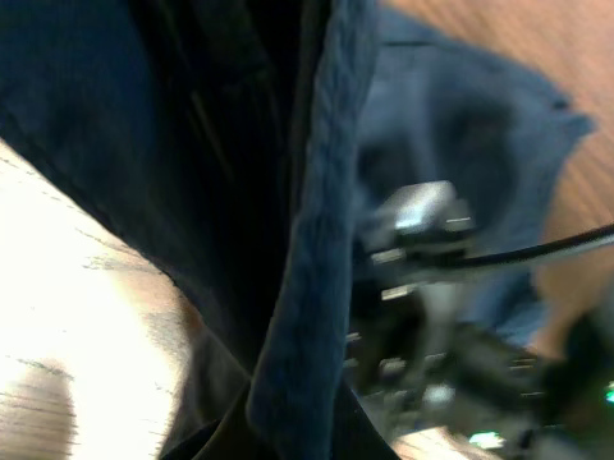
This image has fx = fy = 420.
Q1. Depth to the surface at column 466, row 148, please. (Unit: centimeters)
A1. 33

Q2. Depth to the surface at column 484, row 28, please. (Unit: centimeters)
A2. 31

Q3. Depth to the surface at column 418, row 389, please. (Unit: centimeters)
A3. 21

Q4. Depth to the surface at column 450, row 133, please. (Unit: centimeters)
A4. 32

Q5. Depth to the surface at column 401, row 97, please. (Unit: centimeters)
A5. 29

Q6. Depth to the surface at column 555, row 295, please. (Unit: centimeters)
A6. 41

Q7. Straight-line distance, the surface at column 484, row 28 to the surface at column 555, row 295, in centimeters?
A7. 26

